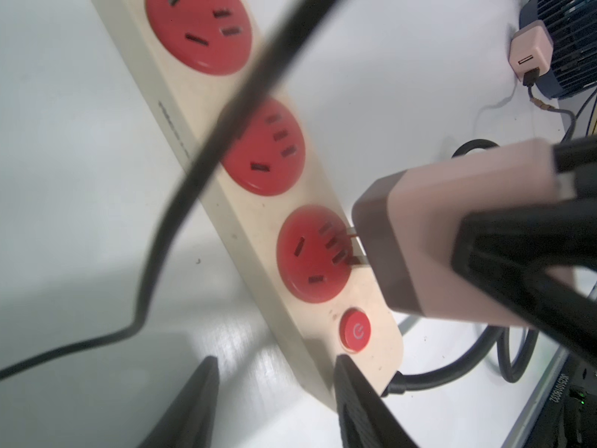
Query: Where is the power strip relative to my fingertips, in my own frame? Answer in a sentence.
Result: Travel 0.029 metres left, 0.090 metres up and 0.032 metres forward.
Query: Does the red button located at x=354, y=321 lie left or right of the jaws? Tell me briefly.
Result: Right.
